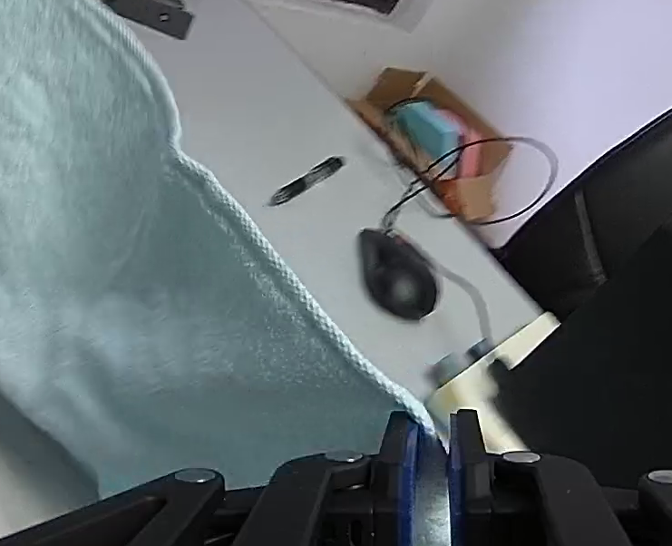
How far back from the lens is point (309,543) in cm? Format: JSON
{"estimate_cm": 7.4}

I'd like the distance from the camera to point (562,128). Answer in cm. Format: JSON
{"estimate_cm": 176.8}

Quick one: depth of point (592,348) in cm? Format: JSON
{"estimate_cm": 39.0}

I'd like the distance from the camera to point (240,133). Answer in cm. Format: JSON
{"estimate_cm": 63.2}

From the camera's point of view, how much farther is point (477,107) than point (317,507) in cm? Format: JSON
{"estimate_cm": 186.2}

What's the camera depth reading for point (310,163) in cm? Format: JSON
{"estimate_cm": 65.1}

